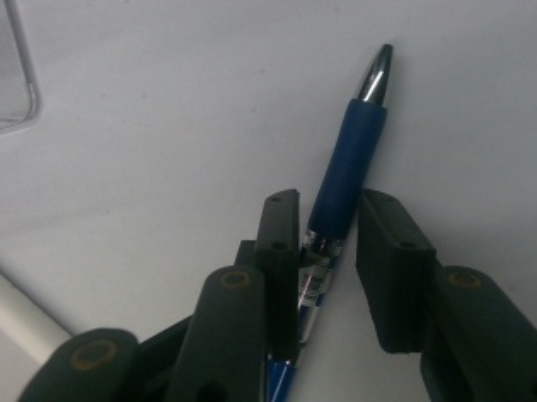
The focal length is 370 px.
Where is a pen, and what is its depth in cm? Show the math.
Pixel: (363, 121)
Edges: (310, 216), (349, 229)
Apparent span = sqrt((349 - 310)^2 + (229 - 216)^2) = 41 px
Actual span: about 1.0 cm
Distance = focal length * actual span / apparent span = 370 * 1.0 / 41 = 9.0 cm
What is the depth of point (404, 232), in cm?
7.3
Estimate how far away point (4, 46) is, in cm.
13.1
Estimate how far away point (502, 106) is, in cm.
9.6
